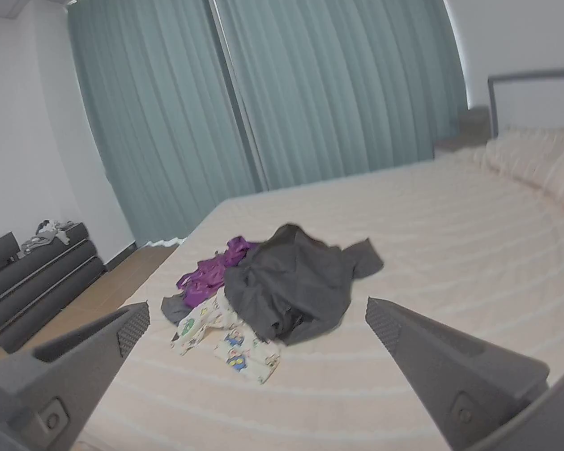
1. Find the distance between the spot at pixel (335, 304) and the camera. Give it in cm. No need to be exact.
About 50cm
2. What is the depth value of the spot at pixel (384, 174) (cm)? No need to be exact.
About 132cm
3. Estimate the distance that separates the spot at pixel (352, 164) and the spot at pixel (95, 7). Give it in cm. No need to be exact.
About 286cm
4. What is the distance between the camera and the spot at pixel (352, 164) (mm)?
About 1691mm
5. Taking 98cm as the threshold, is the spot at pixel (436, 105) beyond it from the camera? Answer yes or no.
Yes
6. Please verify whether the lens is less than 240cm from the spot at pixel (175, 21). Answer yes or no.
Yes
